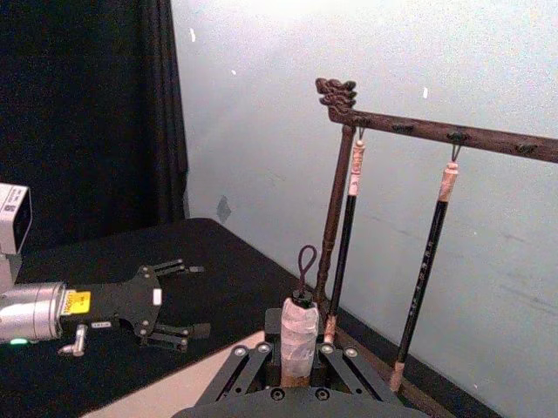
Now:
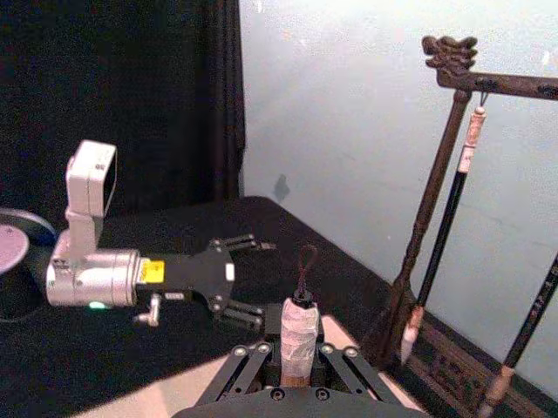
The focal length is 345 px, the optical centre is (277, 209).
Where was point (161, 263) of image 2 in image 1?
[87, 293]
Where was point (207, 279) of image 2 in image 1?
[134, 305]
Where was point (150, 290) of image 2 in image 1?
[75, 321]
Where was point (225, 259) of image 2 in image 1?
[153, 285]
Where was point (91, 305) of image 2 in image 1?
[13, 341]
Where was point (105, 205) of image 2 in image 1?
[20, 243]
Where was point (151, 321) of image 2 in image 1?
[76, 352]
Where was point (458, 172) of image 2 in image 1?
[349, 195]
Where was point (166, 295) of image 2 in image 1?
[93, 325]
